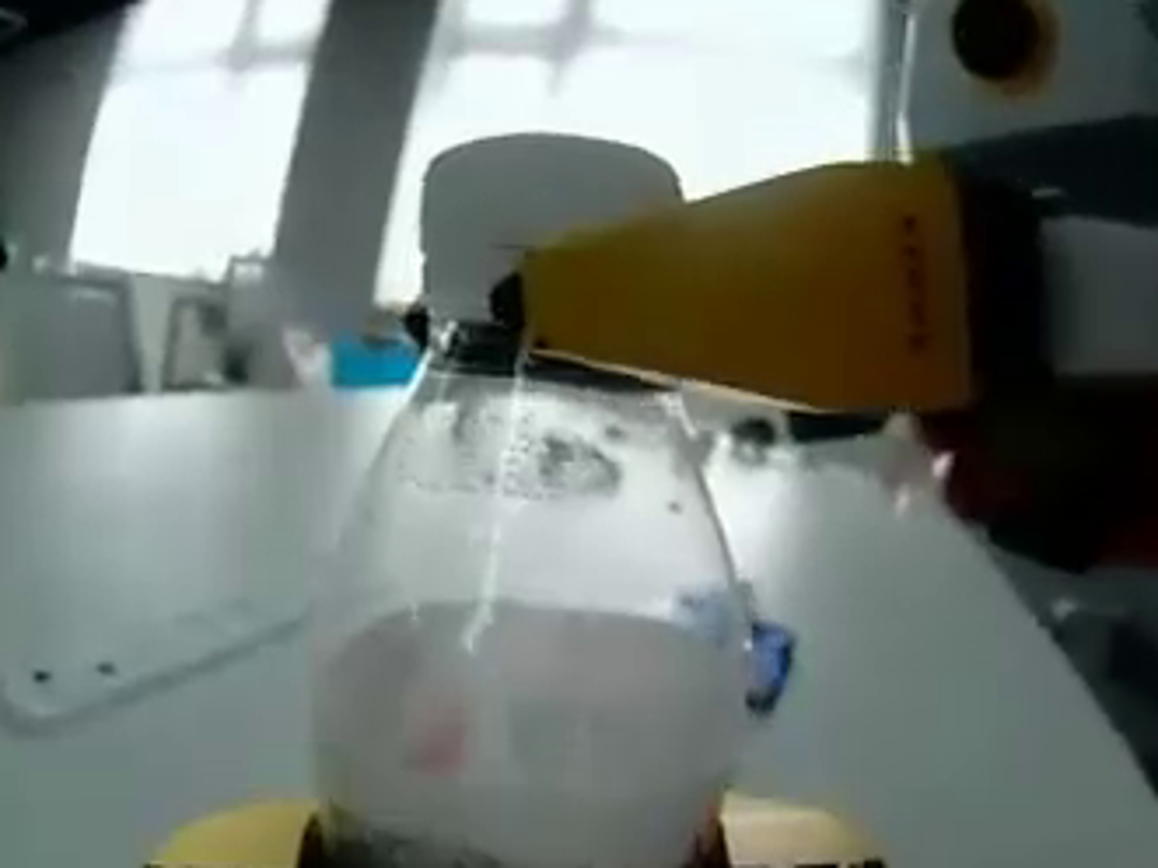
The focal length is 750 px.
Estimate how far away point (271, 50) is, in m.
3.027
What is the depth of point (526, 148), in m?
0.077
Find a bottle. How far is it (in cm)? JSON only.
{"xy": [530, 621], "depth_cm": 7.4}
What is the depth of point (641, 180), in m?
0.077
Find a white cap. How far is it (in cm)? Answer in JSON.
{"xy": [505, 197], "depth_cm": 7.9}
